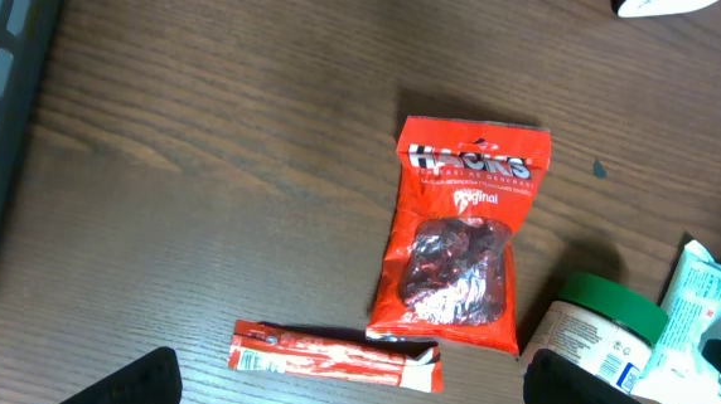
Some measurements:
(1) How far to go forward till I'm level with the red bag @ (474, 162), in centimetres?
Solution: 19.8 centimetres
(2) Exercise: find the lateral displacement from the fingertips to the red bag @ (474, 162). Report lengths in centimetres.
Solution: right: 8.5 centimetres
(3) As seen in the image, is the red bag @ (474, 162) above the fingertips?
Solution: yes
